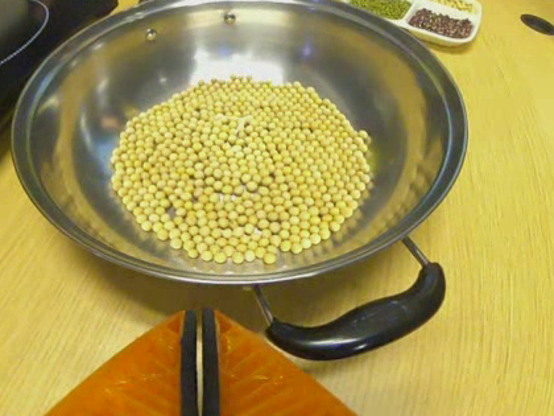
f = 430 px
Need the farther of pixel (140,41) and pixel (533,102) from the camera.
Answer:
Pixel (533,102)
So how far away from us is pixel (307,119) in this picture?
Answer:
~30.4 cm
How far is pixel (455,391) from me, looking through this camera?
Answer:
~19.9 cm
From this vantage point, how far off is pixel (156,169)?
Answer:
~27.2 cm
